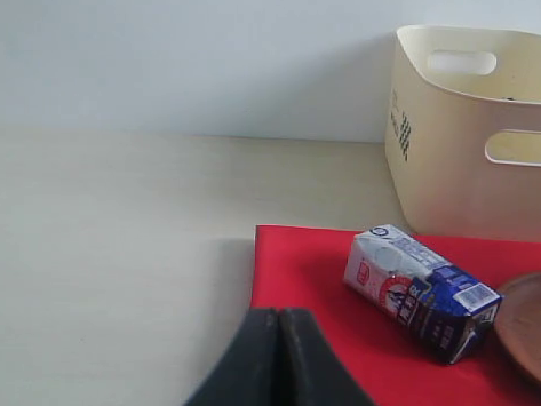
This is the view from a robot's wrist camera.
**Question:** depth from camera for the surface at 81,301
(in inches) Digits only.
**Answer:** 17.1

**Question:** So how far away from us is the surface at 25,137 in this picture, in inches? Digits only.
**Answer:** 26.6

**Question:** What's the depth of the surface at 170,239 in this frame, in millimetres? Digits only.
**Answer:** 509

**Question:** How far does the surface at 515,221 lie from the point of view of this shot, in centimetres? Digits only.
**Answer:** 49.9

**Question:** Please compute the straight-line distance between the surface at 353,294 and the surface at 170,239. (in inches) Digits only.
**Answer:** 7.0

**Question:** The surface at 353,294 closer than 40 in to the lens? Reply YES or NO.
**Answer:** YES

